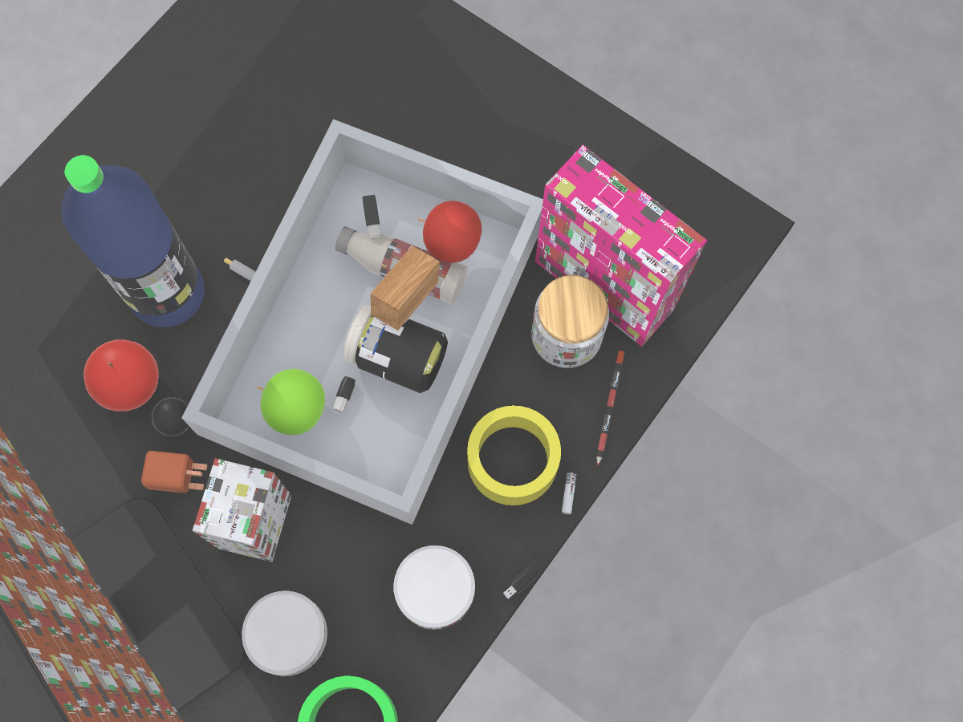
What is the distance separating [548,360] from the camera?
133.5cm

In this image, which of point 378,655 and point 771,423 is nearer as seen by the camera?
point 378,655

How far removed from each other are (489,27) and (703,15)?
84.6 centimetres

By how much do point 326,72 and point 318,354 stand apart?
0.363 meters

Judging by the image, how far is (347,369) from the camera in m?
1.340

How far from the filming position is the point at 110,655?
1.049 m

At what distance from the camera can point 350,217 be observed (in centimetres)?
139.5

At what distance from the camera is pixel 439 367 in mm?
1326

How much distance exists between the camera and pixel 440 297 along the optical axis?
4.388ft

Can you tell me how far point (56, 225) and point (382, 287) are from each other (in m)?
0.423

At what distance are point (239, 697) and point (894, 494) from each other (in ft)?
3.798

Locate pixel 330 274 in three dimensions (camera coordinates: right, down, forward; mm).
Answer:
(-175, -100, 1374)

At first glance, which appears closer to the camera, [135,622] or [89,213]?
[89,213]

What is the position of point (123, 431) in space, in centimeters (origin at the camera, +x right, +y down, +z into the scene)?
(-39.7, 7.9, 132.0)

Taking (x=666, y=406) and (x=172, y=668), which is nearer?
(x=172, y=668)

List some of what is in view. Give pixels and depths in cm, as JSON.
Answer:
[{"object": "battery", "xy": [569, 493], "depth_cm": 129.2}, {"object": "bottle", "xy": [131, 241], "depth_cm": 113.9}]

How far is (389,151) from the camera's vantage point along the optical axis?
4.400ft

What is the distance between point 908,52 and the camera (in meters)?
2.168
